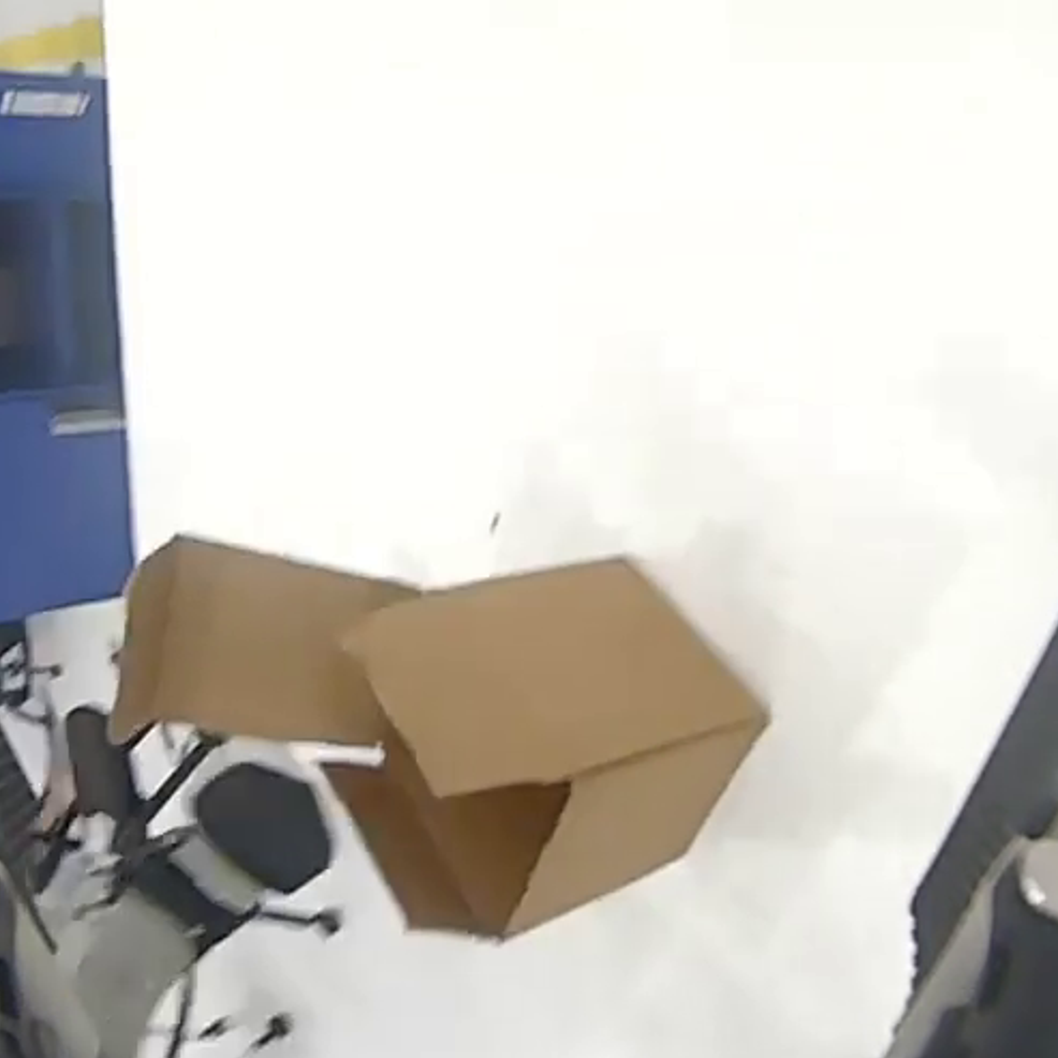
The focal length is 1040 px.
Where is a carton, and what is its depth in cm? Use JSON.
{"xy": [559, 732], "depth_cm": 29.0}
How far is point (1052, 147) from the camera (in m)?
0.232
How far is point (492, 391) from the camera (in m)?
0.411
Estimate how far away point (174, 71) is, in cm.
61.9
